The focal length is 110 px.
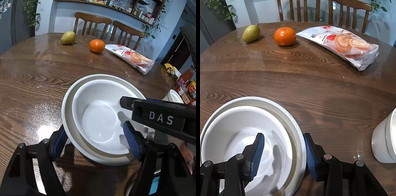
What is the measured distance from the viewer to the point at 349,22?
792 millimetres

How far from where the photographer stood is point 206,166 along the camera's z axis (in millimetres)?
49

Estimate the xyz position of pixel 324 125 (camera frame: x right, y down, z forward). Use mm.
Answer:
(42, 42, 167)

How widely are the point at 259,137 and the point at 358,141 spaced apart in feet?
0.49

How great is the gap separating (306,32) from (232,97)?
278 mm

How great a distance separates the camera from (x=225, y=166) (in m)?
0.06

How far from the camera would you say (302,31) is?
11.95 inches

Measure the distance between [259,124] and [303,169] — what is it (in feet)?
0.26

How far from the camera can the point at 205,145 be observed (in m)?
0.09

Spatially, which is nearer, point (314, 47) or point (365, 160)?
point (365, 160)

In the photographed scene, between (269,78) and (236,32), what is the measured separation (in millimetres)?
389

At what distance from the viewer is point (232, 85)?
0.706 feet

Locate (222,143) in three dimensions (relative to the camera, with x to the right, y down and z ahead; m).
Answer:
(-0.105, 0.063, 0.119)

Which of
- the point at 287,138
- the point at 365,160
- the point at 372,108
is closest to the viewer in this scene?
the point at 287,138

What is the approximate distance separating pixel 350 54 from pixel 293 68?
0.429ft

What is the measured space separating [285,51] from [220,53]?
0.25 metres

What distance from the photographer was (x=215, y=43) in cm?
36.6

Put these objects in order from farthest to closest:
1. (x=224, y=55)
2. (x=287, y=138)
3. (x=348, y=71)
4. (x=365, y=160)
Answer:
(x=224, y=55) > (x=348, y=71) > (x=365, y=160) > (x=287, y=138)

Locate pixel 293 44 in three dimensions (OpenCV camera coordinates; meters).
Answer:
(-0.009, -0.152, 0.289)

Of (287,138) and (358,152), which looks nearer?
(287,138)

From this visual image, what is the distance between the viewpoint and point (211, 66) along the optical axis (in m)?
0.27

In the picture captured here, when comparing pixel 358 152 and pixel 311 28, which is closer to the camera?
pixel 358 152

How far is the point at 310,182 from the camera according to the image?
12.2cm
